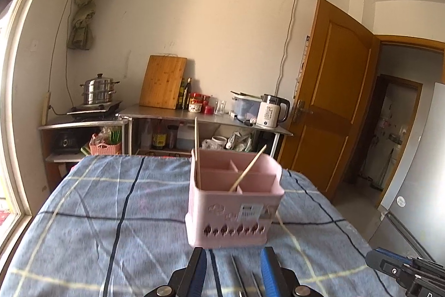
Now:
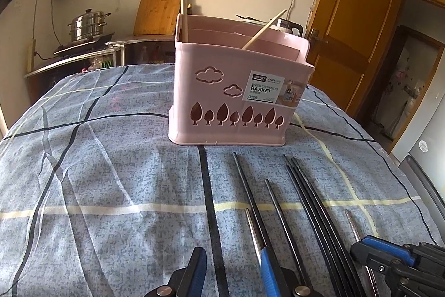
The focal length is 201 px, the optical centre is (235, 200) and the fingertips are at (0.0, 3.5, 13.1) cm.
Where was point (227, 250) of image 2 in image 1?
out of view
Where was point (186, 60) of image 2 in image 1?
[202, 201]
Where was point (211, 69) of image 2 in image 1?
[217, 205]
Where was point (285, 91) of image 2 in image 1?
[264, 212]
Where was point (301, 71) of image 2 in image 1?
[275, 198]
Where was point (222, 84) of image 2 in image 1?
[224, 213]
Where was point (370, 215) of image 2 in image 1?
[323, 287]
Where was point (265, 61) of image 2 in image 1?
[250, 197]
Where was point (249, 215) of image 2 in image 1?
[241, 295]
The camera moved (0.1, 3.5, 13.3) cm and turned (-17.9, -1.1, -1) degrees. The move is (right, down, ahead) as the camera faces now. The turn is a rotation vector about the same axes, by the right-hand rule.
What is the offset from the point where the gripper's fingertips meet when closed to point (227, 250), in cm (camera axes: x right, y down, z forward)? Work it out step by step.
Match in image 1: out of view, so can't triangulate
Estimated depth ~ 13.9 cm
Right of the camera = (x - centre x) * depth / focal length = (227 - 235) * 13.9 / 201 = -0.6 cm
Down from the camera = (y - centre y) * depth / focal length = (250 - 200) * 13.9 / 201 = 3.5 cm
Offset = (right, down, depth) - fingertips = (-0.6, 3.5, 13.9) - (0.0, 3.5, 13.1) = (-0.6, 0.0, 0.8) cm
Between the fingers? maybe
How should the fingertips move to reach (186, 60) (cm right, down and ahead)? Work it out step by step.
Match in image 1: (202, 201)
Lens distortion: too large to triangulate
Estimated depth ~ 14.1 cm
Right of the camera ~ -4.2 cm
Down from the camera ~ -12.3 cm
Offset = (right, down, depth) - fingertips = (-4.2, -12.3, 14.1) - (0.0, 3.5, 13.1) = (-4.2, -15.8, 1.0) cm
Between the fingers? no
